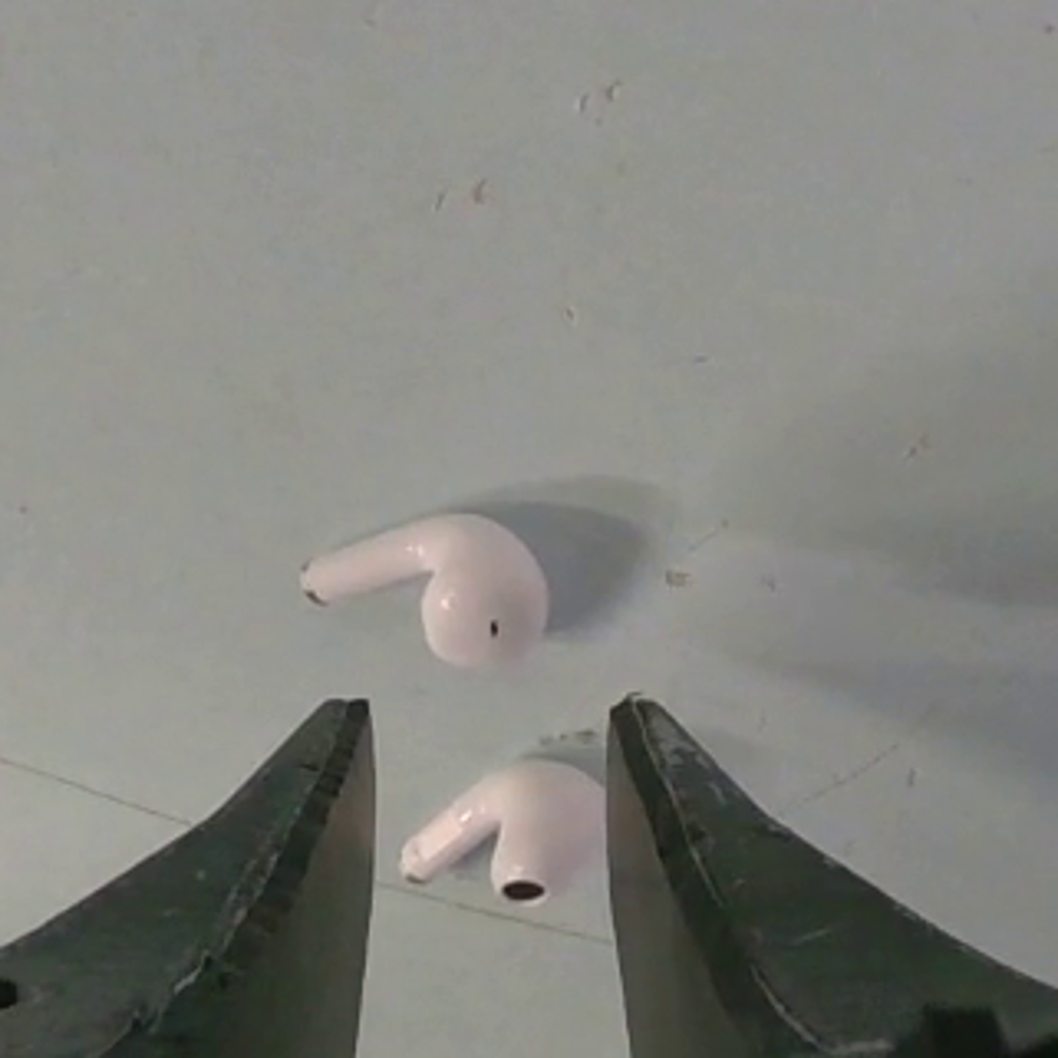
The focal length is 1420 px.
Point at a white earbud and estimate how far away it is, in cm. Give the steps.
Pixel: (486, 598)
Endpoints: (361, 542), (544, 624)
Size in the image = √((544 − 361)² + (624 − 542)²) = 201 px
Actual size ≈ 2.5 cm
Depth = focal length × actual size / size in the image = 1420 × 2.5 / 201 = 17.7 cm
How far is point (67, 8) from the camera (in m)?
0.16
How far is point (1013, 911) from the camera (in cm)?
17.4
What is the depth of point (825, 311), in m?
0.15
